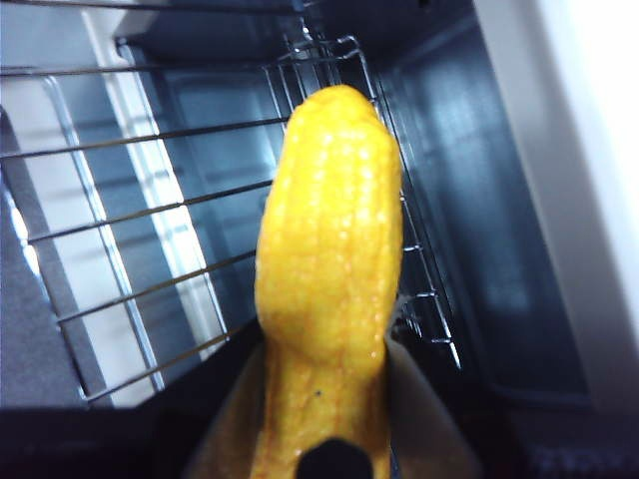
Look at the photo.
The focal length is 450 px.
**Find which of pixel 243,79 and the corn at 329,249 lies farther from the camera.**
Pixel 243,79.

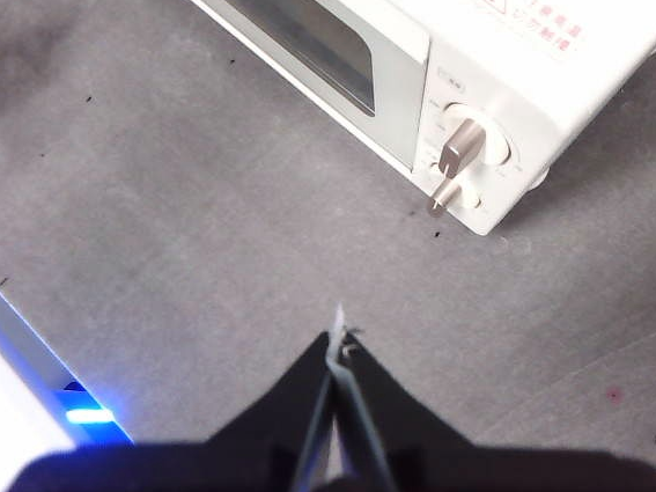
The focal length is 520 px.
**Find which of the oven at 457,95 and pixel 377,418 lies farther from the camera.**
The oven at 457,95.

